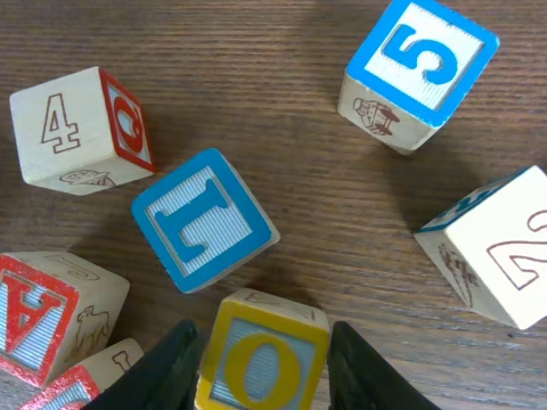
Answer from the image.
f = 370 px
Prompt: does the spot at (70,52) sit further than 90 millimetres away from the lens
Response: yes

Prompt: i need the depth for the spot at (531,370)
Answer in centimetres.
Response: 11.9 centimetres

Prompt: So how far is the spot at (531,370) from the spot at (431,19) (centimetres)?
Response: 11.1 centimetres

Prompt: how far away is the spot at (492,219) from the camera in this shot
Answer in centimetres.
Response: 9.5 centimetres

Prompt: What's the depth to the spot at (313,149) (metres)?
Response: 0.132 metres

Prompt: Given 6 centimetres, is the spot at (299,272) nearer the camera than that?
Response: no

